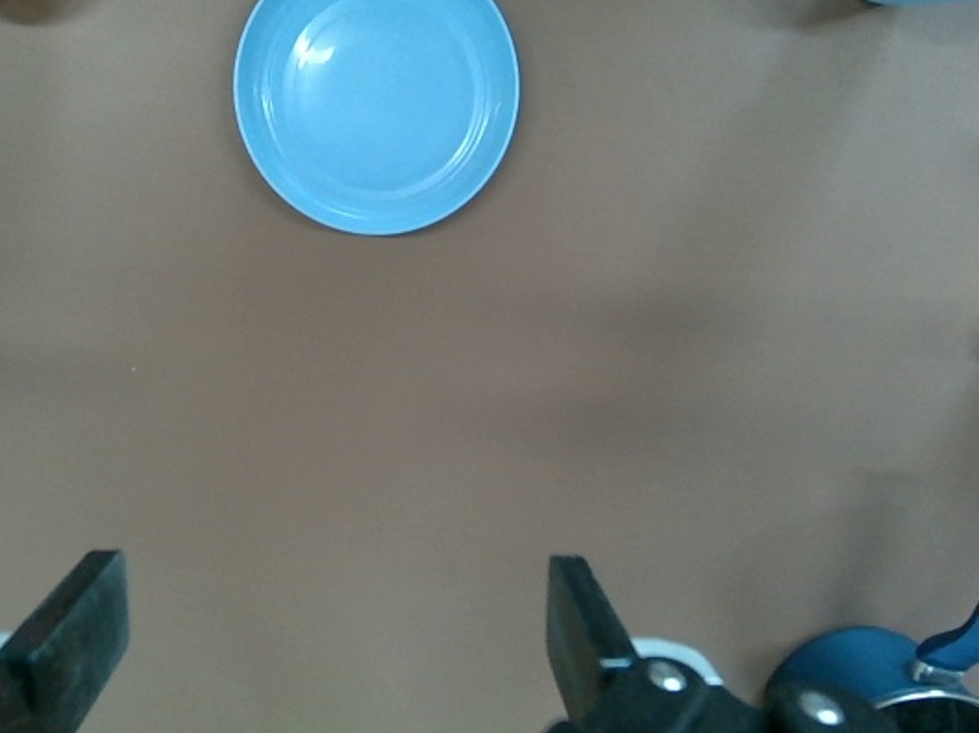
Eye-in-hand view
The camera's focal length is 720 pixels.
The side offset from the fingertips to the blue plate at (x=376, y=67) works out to 0.4 cm right.
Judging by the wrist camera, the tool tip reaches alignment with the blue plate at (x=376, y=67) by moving up.
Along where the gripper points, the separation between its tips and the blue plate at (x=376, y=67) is 37.5 cm.
